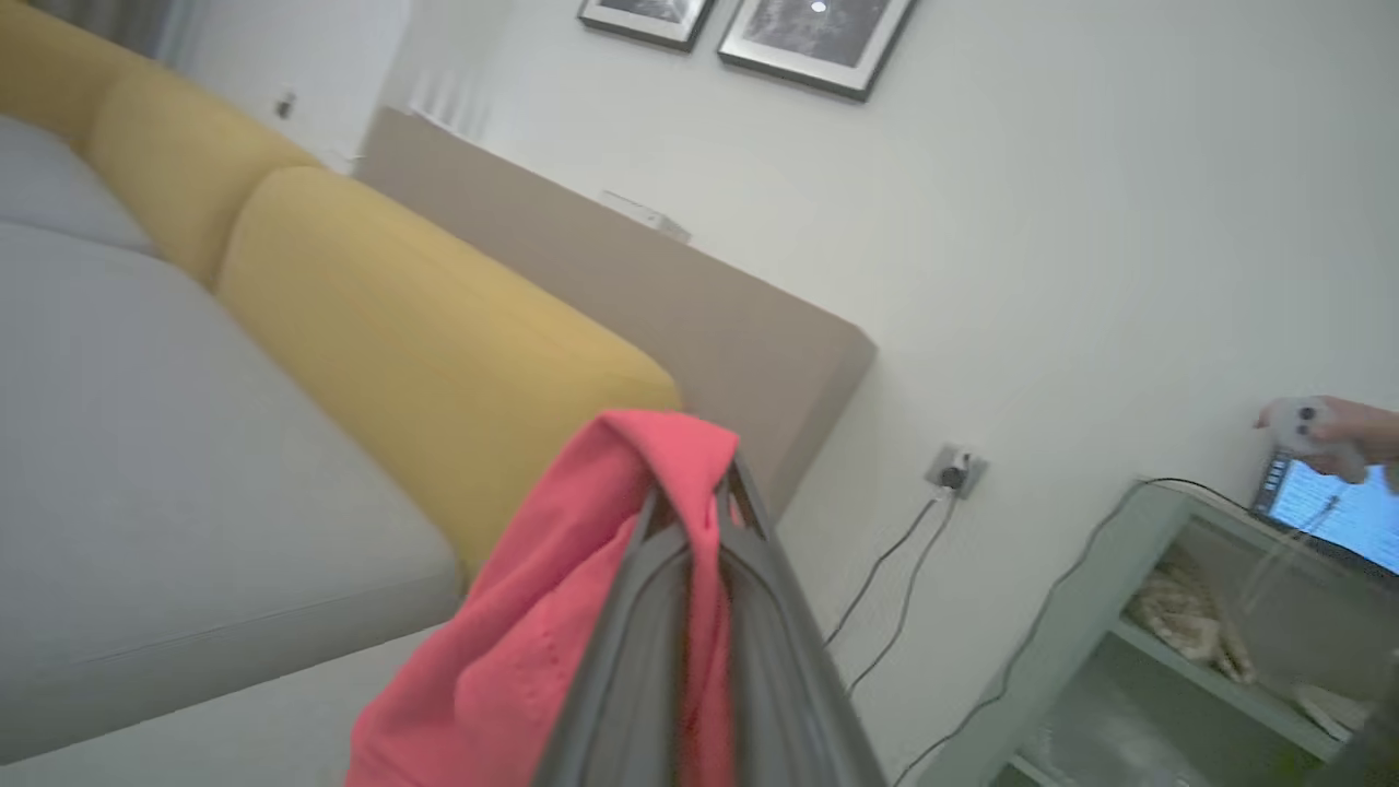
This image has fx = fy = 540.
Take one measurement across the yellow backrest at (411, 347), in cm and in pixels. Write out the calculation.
Real span ≈ 40.1 cm
Opposite edges: (335, 419), (501, 265)
Apparent span = √((501 - 335)² + (419 - 265)²) = 226 px
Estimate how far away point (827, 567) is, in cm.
118.5
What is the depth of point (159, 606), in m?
0.466
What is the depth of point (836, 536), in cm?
117.9
